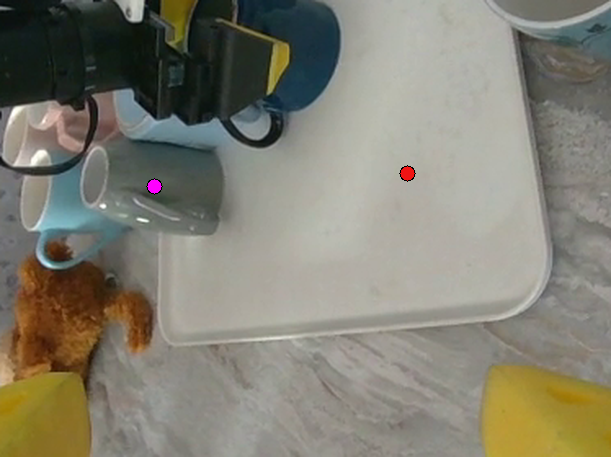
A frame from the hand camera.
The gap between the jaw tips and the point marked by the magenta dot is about 17.2 in.
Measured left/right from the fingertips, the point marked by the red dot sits 3.2 in to the right.
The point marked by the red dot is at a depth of 15.7 in.
